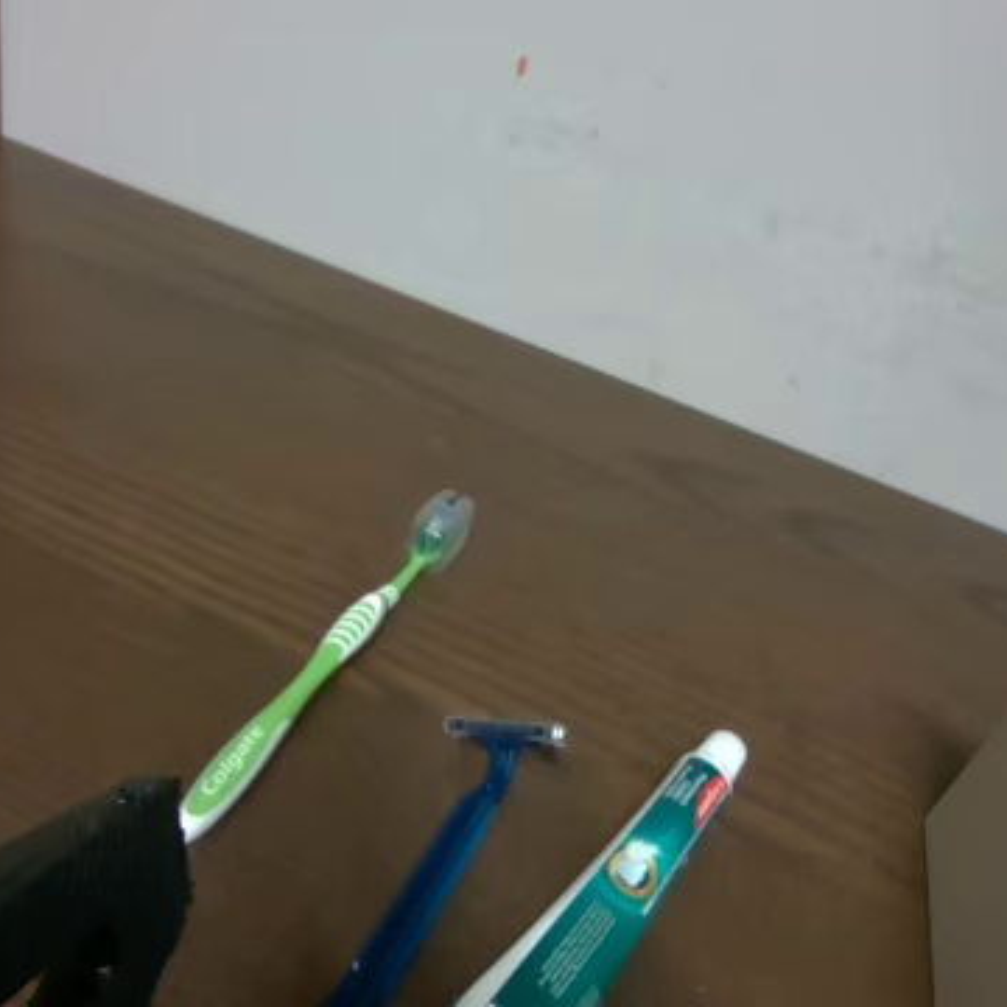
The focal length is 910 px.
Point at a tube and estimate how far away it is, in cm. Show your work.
Location: (594, 904)
Edge pixels: (590, 865), (650, 920)
Size in the image = sqrt((650 - 590)**2 + (920 - 865)**2) = 81 px
Real size ~ 2.3 cm
Depth = focal length * real size / size in the image = 910 * 2.3 / 81 = 25.8 cm
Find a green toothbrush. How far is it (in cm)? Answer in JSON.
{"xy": [446, 518], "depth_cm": 39.9}
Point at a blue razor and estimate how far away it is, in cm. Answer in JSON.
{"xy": [502, 737], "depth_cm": 32.5}
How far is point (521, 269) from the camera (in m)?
0.605
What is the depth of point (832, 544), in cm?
53.0
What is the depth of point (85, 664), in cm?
29.7
